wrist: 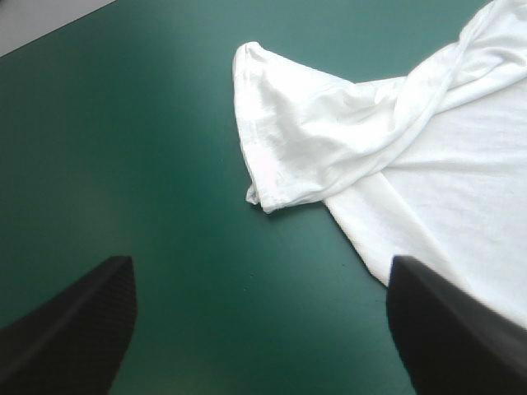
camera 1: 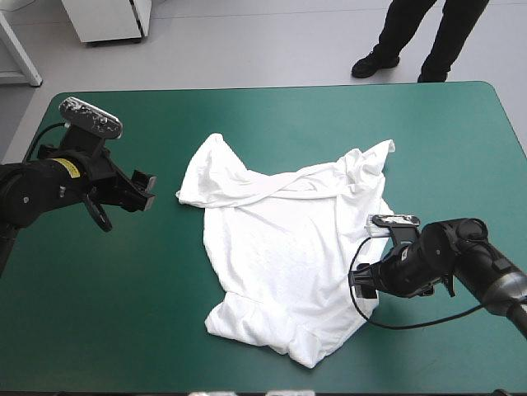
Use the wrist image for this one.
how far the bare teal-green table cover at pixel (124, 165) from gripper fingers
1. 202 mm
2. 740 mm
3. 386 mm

3. 386 mm

